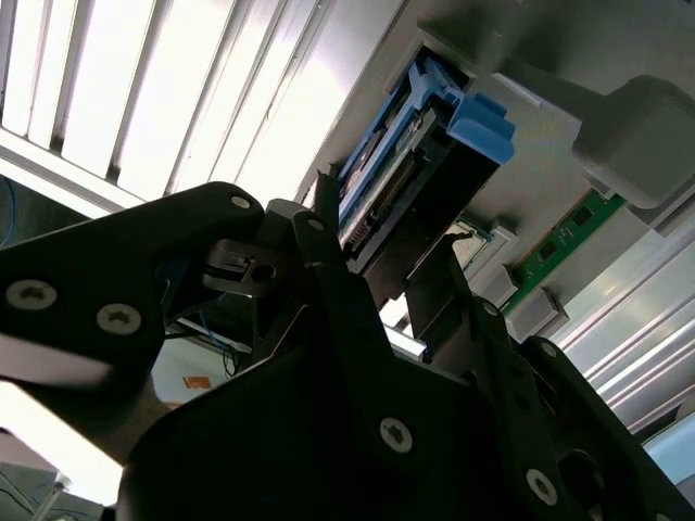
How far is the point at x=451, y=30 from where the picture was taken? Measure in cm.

around 22.8 centimetres

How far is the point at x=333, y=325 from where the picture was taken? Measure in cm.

around 7.9 centimetres

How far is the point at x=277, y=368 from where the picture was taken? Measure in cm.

around 7.6 centimetres

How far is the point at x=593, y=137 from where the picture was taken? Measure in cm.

around 12.3 centimetres

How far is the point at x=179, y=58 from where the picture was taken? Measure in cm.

around 25.0 centimetres

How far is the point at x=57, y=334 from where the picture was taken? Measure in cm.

around 5.9 centimetres

